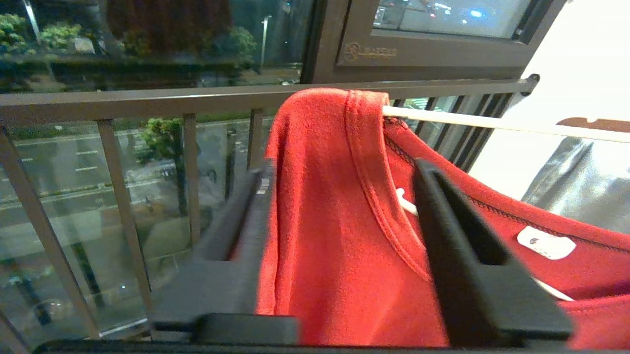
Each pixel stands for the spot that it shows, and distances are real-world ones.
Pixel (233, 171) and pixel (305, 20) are 14.5 inches apart.
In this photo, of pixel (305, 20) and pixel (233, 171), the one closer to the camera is pixel (305, 20).
